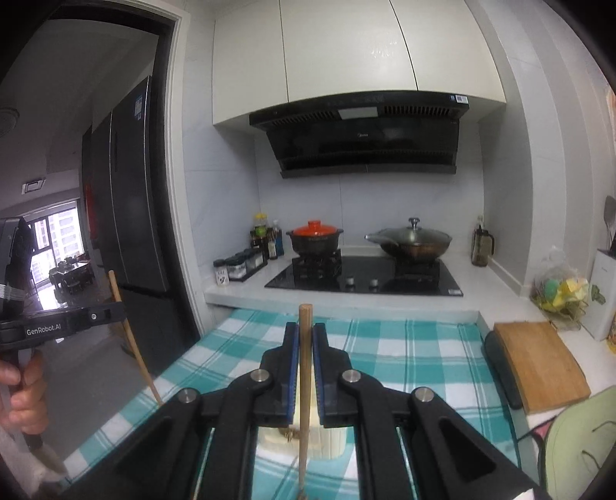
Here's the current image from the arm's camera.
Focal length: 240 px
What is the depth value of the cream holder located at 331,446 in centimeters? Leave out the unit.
28
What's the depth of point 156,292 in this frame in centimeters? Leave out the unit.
97
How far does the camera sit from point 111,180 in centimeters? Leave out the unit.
90
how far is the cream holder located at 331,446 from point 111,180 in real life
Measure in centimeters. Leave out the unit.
145
